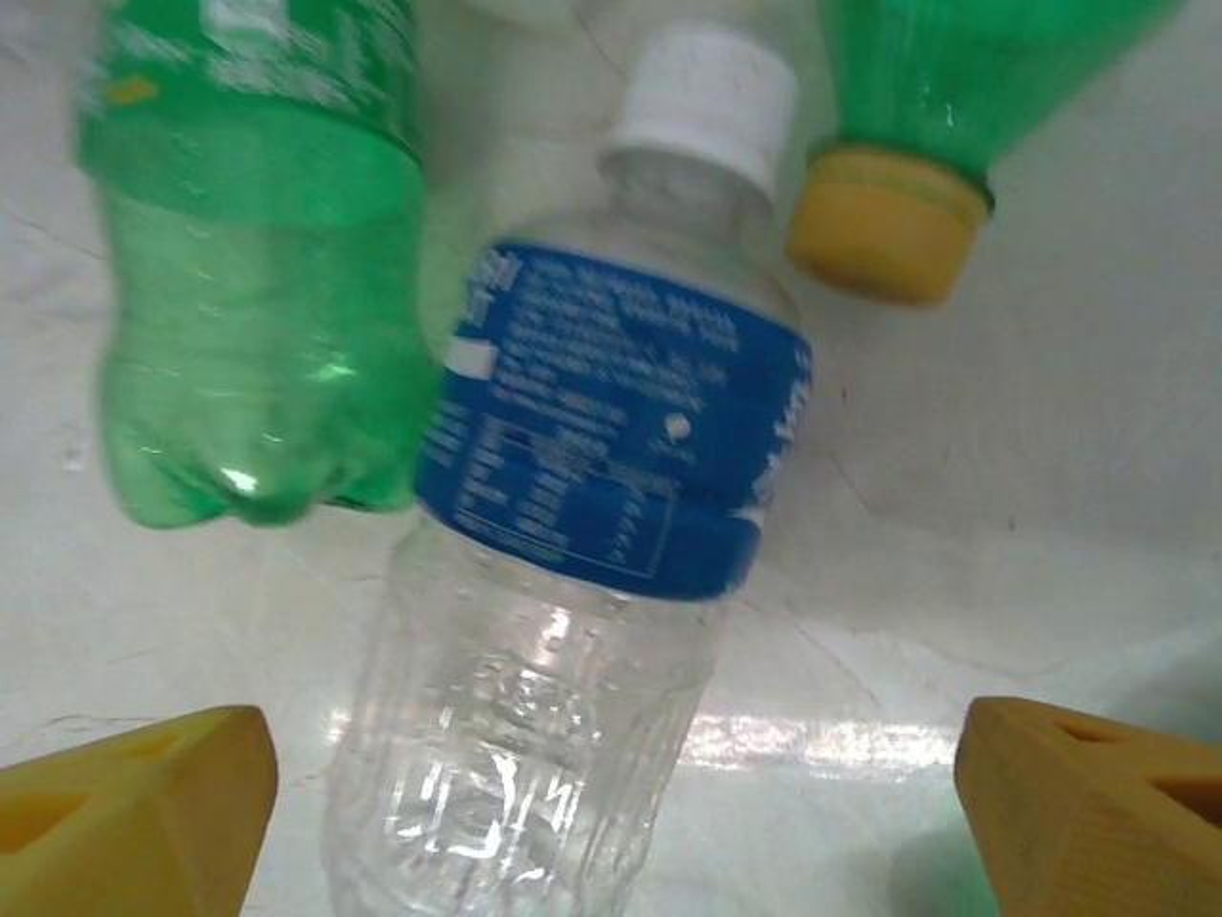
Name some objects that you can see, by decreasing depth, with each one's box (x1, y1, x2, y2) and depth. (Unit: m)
green plastic bottle: [78, 0, 439, 527], 0.123 m
green plastic bottle: [789, 0, 1184, 306], 0.120 m
clear plastic bottle: [325, 25, 811, 917], 0.107 m

